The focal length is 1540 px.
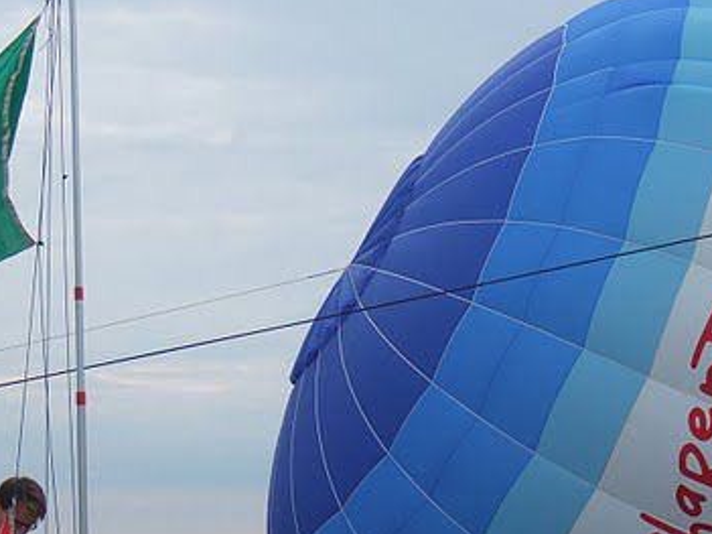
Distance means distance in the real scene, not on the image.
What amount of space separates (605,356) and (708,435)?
1.16 m

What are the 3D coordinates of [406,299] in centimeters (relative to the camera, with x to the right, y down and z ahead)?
(50, 32, 1510)

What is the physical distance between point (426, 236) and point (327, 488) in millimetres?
2756

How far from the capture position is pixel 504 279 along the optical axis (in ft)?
47.5

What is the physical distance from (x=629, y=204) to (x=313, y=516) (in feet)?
15.4

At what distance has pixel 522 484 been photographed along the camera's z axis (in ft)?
45.9

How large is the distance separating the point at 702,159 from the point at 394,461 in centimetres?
408

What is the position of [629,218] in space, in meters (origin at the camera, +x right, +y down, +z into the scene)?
(2.53, -0.45, 14.21)

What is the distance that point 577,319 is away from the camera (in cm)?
1402

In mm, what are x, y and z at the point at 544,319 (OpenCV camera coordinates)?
(1742, 486, 14192)

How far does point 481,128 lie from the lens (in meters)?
16.2

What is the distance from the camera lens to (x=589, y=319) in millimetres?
13968

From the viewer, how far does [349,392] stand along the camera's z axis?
15.6 metres

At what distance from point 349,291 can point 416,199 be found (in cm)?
122

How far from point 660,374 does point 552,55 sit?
4.21 meters

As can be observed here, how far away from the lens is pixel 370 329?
15.6m

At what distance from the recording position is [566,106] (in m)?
15.3

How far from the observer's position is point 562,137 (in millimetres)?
15020
